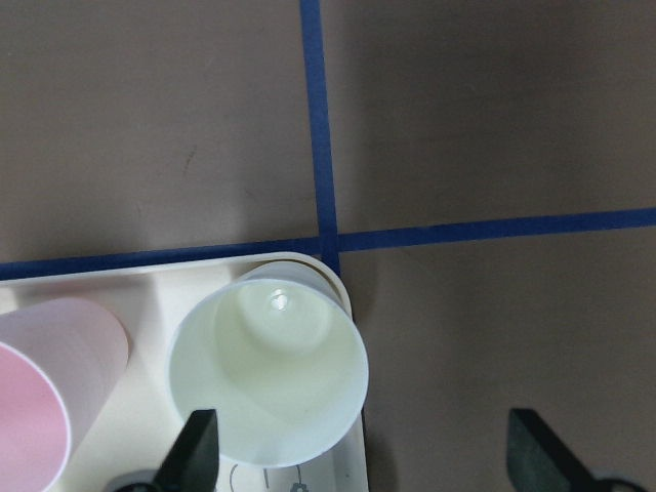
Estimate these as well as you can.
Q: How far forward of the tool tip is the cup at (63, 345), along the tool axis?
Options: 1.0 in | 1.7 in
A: 1.7 in
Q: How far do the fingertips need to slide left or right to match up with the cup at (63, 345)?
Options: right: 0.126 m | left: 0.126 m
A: left: 0.126 m
